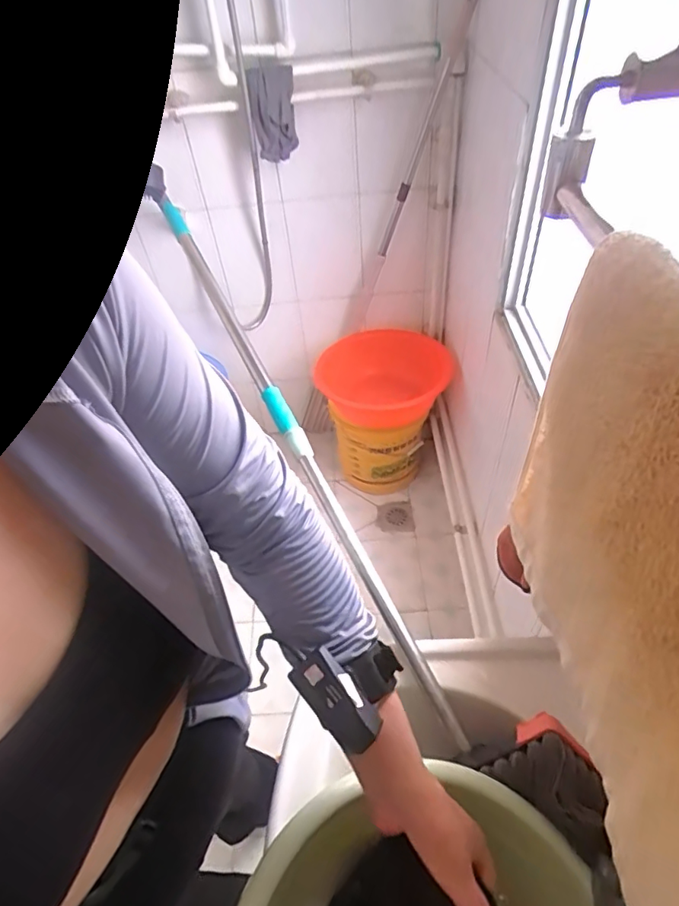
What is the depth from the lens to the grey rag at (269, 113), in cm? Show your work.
Edges: (267, 63), (278, 163)
True size across the line of sight ≈ 20.7 cm
Size in pixels = √((278 - 267)² + (163 - 63)²) = 101 px
Focal length ≈ 520 px
Depth = focal length · true size / size in pixels = 520 · 20.7 / 101 = 106.6 cm
